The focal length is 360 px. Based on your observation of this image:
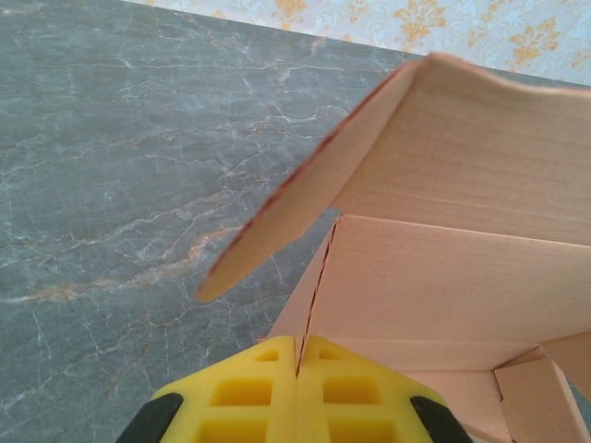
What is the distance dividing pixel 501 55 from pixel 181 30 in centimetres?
36.8

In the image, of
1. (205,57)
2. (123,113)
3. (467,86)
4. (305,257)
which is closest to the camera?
(467,86)

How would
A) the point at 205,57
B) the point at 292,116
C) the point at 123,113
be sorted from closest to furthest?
the point at 123,113 → the point at 292,116 → the point at 205,57

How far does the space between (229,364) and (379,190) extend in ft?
0.15

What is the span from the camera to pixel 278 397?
64 mm

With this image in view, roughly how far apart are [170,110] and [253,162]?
8.2 cm

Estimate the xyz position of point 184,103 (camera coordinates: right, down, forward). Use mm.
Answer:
(-87, -96, 294)

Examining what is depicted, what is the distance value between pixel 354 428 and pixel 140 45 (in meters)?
0.36

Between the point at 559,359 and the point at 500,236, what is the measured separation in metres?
0.11

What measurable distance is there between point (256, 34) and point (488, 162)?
36.5cm

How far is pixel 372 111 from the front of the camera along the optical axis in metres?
0.05

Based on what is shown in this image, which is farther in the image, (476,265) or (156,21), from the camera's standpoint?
(156,21)

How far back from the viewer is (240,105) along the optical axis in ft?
1.01

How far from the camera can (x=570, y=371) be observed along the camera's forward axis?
0.15m

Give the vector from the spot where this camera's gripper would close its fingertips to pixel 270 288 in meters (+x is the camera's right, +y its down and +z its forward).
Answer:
(-0.014, 0.005, 0.125)

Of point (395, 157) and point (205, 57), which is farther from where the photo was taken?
point (205, 57)

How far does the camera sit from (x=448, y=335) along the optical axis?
0.485 feet

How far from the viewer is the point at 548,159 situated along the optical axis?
0.213 ft

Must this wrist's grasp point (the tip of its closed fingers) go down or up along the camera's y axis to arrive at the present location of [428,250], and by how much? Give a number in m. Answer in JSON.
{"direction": "up", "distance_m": 0.027}

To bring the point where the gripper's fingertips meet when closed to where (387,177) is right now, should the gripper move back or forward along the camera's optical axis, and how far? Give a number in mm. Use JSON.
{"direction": "back", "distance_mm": 25}

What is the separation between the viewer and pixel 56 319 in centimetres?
18.5

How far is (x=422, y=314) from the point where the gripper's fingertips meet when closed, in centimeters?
5.8

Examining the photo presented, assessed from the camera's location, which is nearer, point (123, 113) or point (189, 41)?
point (123, 113)

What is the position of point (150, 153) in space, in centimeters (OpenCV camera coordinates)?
(-10.0, -4.9, 25.8)

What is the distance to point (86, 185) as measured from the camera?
0.23 m

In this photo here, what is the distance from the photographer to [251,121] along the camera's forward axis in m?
0.30

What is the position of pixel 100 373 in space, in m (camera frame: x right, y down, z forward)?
(-0.093, 0.074, 0.176)
